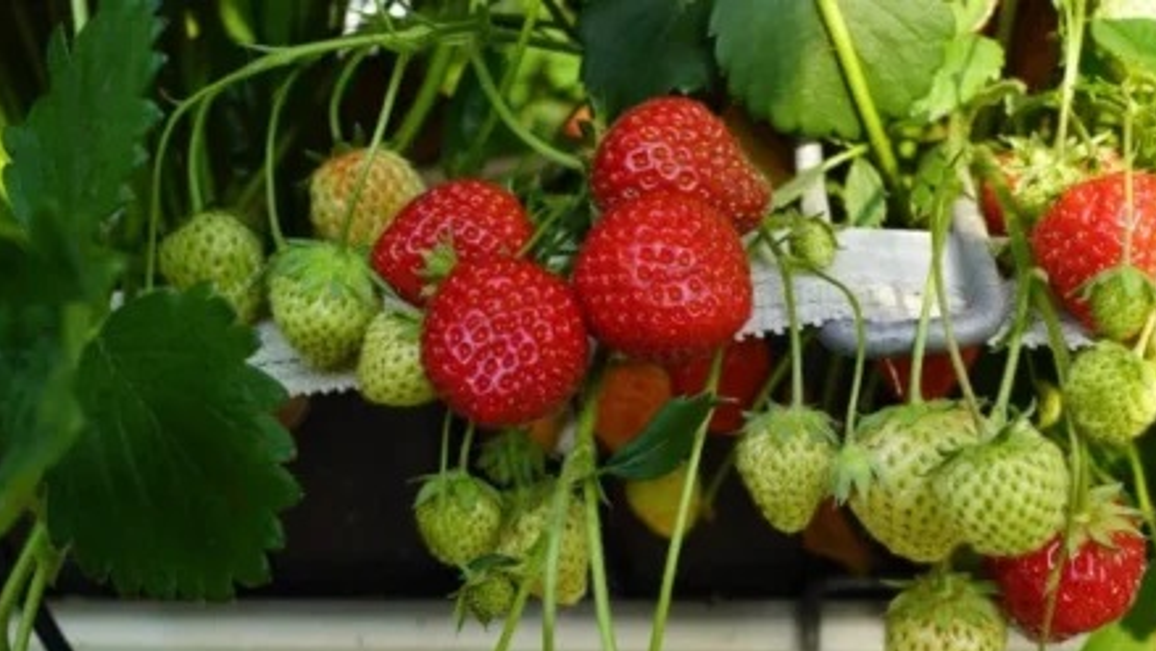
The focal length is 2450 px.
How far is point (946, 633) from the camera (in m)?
0.493
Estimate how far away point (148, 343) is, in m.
0.431
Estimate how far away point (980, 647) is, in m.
0.494
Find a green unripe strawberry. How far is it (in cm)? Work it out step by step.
Pixel: (907, 478)
Endpoints: (901, 554), (915, 404)
Size in pixels = √((915 − 901)² + (554 − 404)²) = 151 px
True size ≈ 2.8 cm
Distance = focal length × true size / size in pixels = 2450 × 2.8 / 151 = 45.4 cm
